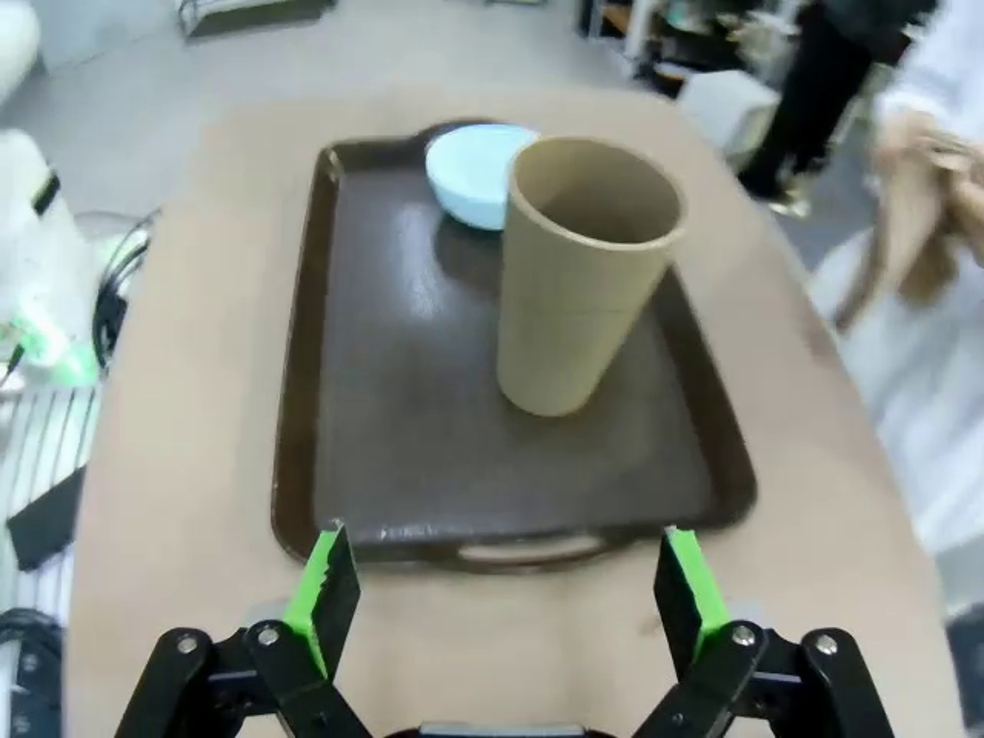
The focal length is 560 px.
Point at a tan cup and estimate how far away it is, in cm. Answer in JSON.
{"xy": [585, 275], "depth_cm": 23.6}
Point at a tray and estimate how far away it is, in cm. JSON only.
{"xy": [400, 398], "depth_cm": 35.6}
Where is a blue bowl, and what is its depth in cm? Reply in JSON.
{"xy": [478, 171], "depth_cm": 43.7}
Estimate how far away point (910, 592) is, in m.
0.31
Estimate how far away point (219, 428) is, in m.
0.34
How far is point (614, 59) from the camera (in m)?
2.65
